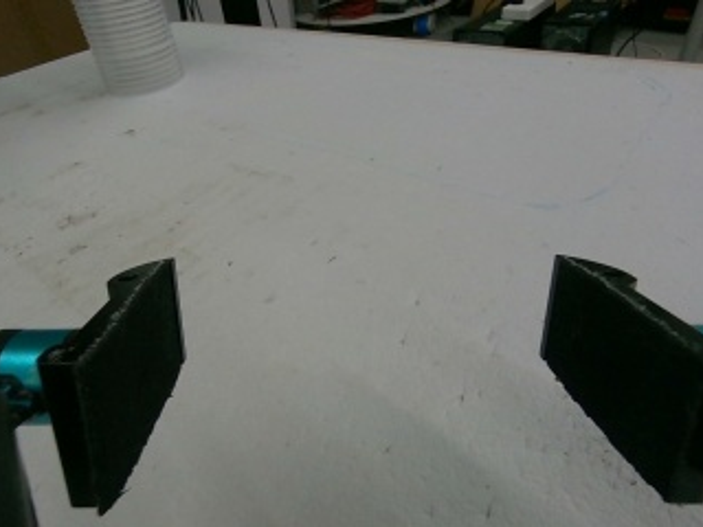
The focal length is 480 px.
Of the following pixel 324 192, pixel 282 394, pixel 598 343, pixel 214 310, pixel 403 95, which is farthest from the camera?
pixel 403 95

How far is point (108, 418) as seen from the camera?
0.069 meters

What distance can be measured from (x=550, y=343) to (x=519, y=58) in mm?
329

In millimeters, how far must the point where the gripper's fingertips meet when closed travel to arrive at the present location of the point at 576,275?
47

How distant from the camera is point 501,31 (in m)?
0.715

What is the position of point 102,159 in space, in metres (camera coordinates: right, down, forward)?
(-0.164, -0.069, 0.300)

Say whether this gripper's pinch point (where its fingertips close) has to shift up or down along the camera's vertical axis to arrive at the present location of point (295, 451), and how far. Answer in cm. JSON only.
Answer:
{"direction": "down", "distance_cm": 4.7}

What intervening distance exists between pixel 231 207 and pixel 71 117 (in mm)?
229

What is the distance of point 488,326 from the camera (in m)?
0.167

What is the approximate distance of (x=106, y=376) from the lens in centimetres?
7.0

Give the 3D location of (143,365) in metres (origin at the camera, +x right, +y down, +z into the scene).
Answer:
(-0.037, 0.018, 0.082)

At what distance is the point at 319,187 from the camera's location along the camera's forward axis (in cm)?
24.7

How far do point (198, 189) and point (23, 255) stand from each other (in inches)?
3.65

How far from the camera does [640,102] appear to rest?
0.293m

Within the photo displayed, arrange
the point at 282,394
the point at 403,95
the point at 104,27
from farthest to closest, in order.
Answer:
the point at 104,27 → the point at 403,95 → the point at 282,394

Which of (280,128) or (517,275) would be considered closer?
(517,275)

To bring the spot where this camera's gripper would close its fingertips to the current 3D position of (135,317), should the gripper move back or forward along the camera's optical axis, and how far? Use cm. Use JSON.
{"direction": "back", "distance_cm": 3.3}

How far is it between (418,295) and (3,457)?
14.6cm

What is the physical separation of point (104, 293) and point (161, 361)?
0.406ft

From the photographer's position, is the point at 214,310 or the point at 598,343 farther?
the point at 214,310

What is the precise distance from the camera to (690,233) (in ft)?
0.644

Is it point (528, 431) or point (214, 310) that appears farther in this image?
point (214, 310)

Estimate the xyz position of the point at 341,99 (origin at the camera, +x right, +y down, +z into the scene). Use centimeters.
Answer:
(-0.8, -11.6, 33.9)

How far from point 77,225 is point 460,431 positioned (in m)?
0.212

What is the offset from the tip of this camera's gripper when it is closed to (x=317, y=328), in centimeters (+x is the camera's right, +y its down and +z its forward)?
(-1.2, 1.7, 5.9)

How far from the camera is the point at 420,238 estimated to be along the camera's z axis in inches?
8.16

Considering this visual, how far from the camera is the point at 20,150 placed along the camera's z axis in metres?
0.324
